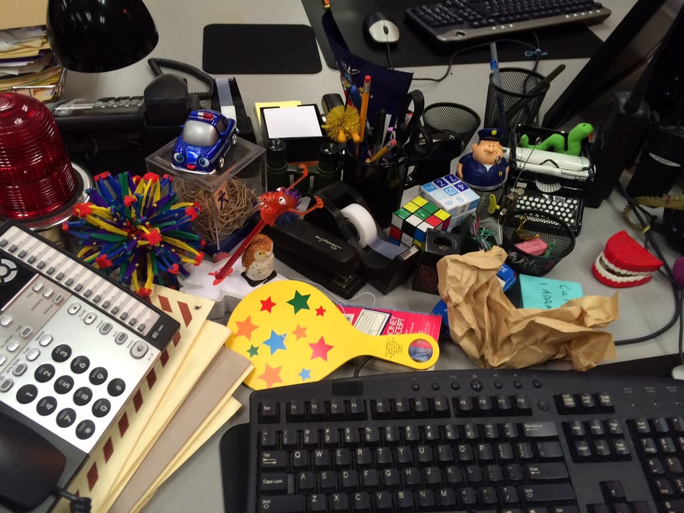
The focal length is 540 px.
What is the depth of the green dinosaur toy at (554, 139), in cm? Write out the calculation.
Edges: (520, 145), (593, 131)
Actual size across the view ≈ 10.5 cm
Size in the image = sqrt((593 - 520)^2 + (145 - 131)^2) = 74 px
Distance = focal length * actual size / size in the image = 540 * 10.5 / 74 = 76.6 cm
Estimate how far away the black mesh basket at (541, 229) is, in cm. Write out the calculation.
Edges: (502, 242), (575, 242)
Actual size across the view ≈ 9.4 cm
Size in the image = 575 - 502 = 73 px
Distance = focal length * actual size / size in the image = 540 * 9.4 / 73 = 69.5 cm
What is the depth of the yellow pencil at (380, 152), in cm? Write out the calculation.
Edges: (369, 163), (396, 140)
Actual size across the view ≈ 4.2 cm
Size in the image = sqrt((396 - 369)^2 + (163 - 140)^2) = 35 px
Distance = focal length * actual size / size in the image = 540 * 4.2 / 35 = 64.8 cm
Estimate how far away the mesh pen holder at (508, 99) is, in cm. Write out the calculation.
Edges: (505, 67), (505, 145)
Actual size across the view ≈ 11.8 cm
Size in the image = 145 - 67 = 78 px
Distance = focal length * actual size / size in the image = 540 * 11.8 / 78 = 81.7 cm
